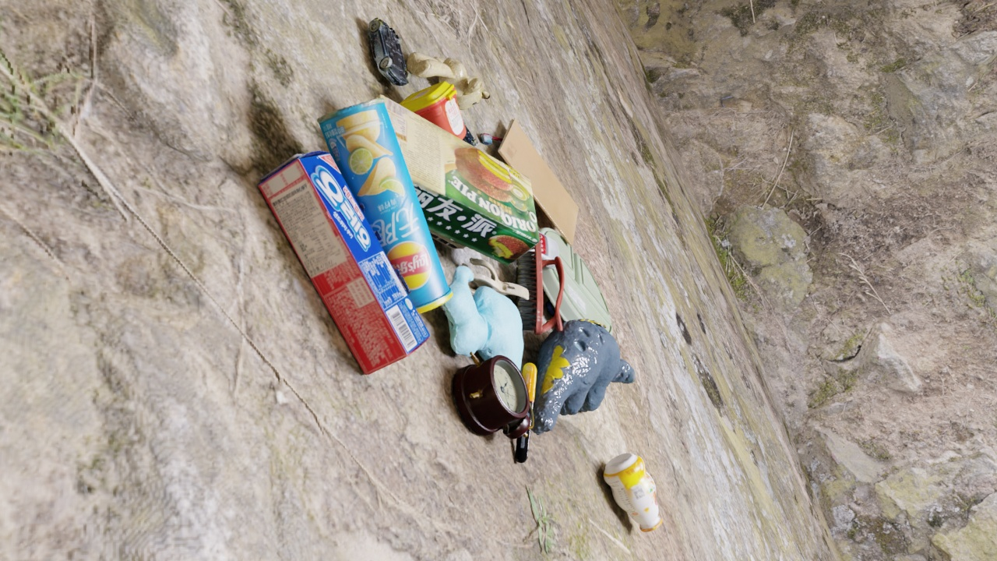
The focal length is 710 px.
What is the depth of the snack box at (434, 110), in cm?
94.9
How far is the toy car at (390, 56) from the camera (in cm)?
96.7
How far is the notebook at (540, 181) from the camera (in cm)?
125.8
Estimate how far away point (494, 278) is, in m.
0.920
